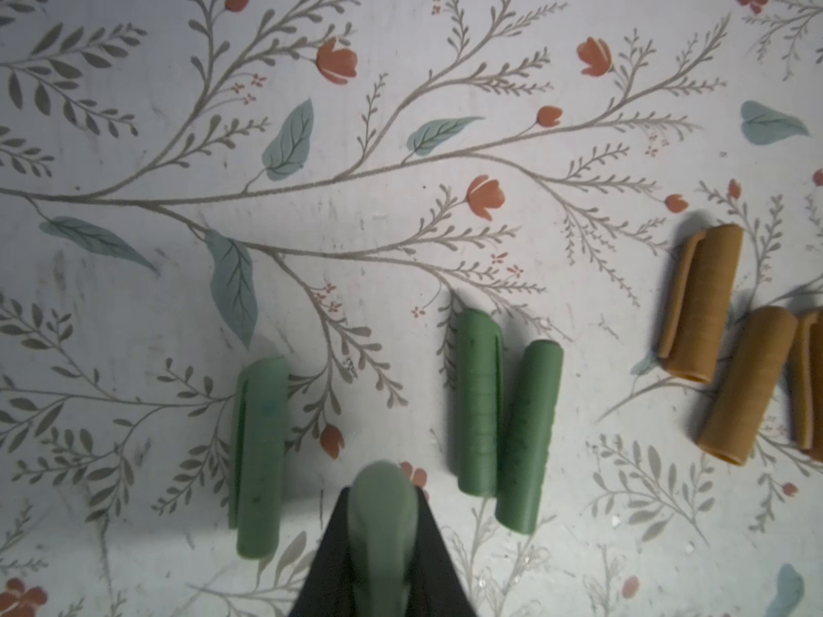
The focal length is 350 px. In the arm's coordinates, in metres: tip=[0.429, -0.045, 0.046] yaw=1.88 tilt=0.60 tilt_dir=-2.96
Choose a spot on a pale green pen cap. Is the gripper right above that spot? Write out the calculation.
Pale green pen cap: pixel (382, 529)
Spot straight below the gripper: (378, 504)
Error right in the image ≈ -0.002 m
Error up in the image ≈ 0.004 m
Image right, in the arm's axes = (cos(yaw), sin(yaw)) = (cos(1.88), sin(1.88)) = (-0.304, 0.953)
Image up, in the arm's axes = (-sin(yaw), cos(yaw)) = (-0.953, -0.304)
Move = error right · image right + error up · image up = -0.002 · (-0.304, 0.953) + 0.004 · (-0.953, -0.304) = (-0.003, -0.003) m
Goal = tip + move = (0.429, -0.045) + (-0.003, -0.003) = (0.426, -0.048) m
Distance to move = √((-0.003)² + (-0.003)²) = 0.004 m
Lined up (within 0.02 m)? 0.004 < 0.02, so yes
